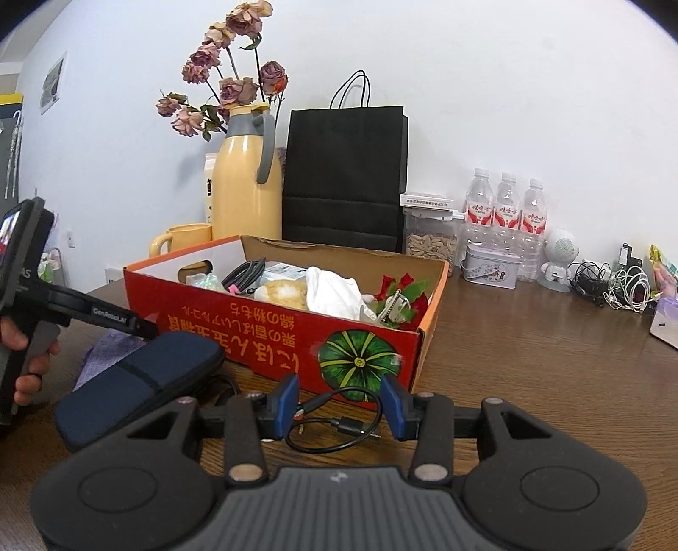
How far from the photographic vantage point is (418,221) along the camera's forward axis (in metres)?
0.572

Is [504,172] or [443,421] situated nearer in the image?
[443,421]

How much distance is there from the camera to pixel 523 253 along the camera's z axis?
0.587 meters

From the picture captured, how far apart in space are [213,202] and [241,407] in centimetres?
56.3

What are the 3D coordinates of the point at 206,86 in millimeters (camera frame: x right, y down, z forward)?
(-406, -661, 714)

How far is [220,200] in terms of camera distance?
0.534m

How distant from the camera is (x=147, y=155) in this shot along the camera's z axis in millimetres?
854

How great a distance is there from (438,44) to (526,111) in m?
0.257

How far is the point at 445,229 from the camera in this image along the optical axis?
560mm

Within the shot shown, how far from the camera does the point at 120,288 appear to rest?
45.1cm

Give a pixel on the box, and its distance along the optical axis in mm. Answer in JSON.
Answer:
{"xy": [263, 335], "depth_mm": 238}

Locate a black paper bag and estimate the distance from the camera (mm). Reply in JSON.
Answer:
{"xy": [343, 178], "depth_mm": 601}

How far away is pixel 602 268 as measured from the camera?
522 mm

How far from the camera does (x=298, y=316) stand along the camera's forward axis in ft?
0.712

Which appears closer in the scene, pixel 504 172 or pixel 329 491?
pixel 329 491

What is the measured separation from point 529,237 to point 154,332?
676mm

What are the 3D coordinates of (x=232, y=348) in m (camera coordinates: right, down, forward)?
(-0.094, 0.036, 0.259)

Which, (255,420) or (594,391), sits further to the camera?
(594,391)

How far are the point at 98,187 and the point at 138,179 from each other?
32.7 centimetres

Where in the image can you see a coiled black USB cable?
(335,426)
